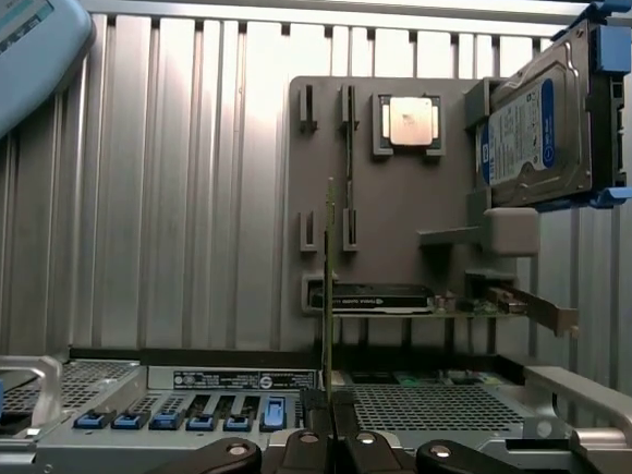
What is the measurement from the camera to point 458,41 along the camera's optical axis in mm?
411

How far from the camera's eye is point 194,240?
15.01 inches

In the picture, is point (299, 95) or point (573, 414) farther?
point (299, 95)

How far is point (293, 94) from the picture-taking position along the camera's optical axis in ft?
1.277

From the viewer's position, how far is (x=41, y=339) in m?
0.368

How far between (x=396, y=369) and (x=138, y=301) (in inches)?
9.23

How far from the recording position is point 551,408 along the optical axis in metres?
0.303

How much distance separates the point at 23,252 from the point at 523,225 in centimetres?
39.9

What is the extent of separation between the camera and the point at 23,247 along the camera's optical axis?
37.1 centimetres

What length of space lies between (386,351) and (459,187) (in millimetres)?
163

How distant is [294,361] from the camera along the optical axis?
1.211 feet

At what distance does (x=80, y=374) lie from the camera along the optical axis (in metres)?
0.325

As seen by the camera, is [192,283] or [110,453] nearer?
[110,453]

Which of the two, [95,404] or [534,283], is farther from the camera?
[534,283]

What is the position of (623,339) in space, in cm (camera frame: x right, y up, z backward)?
(29.2, -9.7, -40.7)

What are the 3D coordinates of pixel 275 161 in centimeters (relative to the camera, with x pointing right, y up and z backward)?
(-3.7, 6.8, -39.0)

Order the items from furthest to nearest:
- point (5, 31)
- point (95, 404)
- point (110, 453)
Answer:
point (5, 31)
point (95, 404)
point (110, 453)

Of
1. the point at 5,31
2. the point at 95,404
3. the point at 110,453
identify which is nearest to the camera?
the point at 110,453

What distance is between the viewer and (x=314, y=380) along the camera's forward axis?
36.8 centimetres

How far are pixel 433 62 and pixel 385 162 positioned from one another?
0.359ft

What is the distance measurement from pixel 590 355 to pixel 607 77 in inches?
10.69

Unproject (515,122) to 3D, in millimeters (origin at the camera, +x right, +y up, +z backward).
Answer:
(149, 85, -322)
